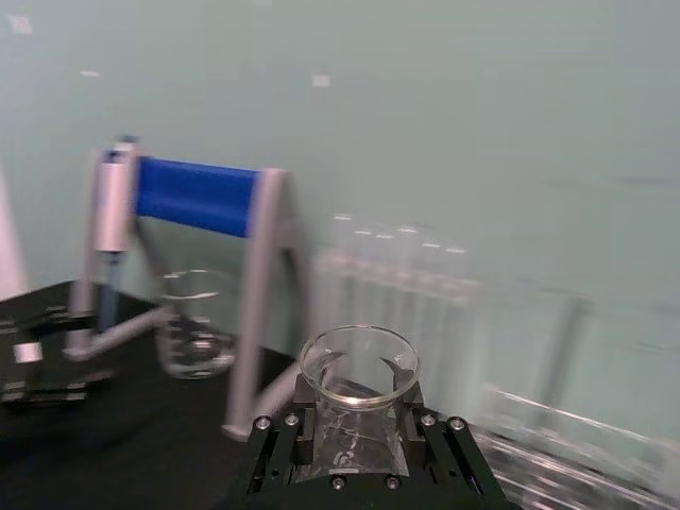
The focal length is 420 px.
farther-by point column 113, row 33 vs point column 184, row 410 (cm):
12
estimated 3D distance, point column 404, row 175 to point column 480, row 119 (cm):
9
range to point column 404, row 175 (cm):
43
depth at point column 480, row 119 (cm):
38
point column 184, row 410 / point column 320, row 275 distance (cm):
22
